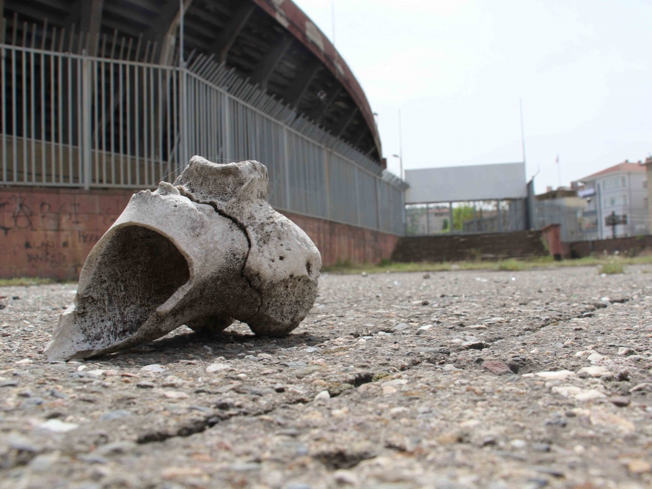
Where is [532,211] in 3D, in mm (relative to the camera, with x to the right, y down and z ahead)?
(10171, -1629, 26221)

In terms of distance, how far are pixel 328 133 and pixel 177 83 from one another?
5657 mm

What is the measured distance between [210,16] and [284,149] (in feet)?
12.7

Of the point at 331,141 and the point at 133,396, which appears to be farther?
the point at 331,141

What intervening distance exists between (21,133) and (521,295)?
9318 mm

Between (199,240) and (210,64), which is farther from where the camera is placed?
(210,64)

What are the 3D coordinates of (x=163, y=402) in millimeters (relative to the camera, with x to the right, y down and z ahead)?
(-511, 498, 1691)

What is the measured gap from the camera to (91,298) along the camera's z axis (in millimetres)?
2548

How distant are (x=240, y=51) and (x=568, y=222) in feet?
71.2

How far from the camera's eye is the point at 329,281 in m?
8.58

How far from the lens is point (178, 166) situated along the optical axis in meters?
8.36

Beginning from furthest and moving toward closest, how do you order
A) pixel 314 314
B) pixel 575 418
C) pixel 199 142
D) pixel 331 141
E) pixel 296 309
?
pixel 331 141
pixel 199 142
pixel 314 314
pixel 296 309
pixel 575 418

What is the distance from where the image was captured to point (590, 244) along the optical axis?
2323cm

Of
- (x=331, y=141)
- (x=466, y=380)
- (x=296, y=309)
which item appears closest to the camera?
(x=466, y=380)

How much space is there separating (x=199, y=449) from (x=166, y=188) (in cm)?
155

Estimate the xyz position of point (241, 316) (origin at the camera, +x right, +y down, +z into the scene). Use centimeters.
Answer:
(-44, 38, 283)

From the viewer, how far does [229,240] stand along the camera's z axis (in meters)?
2.61

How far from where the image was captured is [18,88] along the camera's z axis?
32.1 feet

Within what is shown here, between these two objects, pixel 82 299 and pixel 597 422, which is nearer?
pixel 597 422

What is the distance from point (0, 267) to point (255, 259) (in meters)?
6.89

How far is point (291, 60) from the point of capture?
51.2 feet

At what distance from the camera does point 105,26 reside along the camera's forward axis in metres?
11.8

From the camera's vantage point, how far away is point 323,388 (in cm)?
190
